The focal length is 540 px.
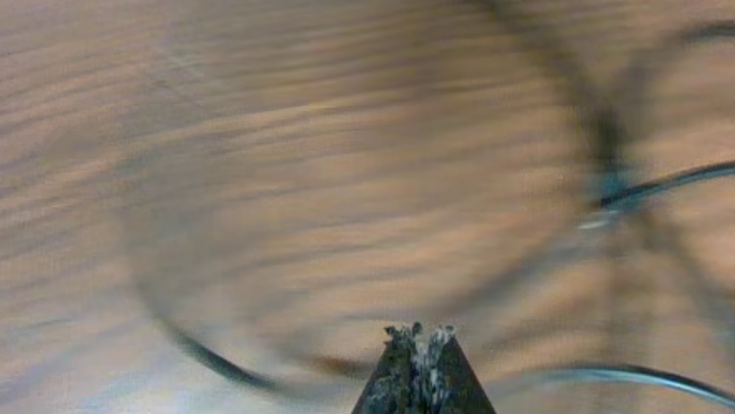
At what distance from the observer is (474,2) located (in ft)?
0.667

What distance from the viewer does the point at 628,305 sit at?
0.674ft

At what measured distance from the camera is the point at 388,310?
19.9 cm

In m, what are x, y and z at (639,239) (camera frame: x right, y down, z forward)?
(0.109, 0.013, 0.206)

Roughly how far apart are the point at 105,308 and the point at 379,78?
12.6 centimetres

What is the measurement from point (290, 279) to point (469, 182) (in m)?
0.075

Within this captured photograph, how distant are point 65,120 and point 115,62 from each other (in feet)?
0.086

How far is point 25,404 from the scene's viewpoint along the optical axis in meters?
0.190

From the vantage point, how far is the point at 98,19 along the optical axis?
0.641ft

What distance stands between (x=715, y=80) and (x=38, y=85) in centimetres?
26.0

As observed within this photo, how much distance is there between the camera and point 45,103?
0.635ft

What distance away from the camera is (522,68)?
0.205 m

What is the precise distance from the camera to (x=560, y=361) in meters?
0.203

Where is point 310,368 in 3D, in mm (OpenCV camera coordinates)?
(-20, 58, 197)

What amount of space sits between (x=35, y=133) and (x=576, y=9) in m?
0.206

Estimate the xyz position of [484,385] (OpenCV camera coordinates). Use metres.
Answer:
(0.044, 0.067, 0.201)

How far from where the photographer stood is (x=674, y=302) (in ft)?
0.679

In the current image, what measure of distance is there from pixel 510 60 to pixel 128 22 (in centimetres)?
14.2
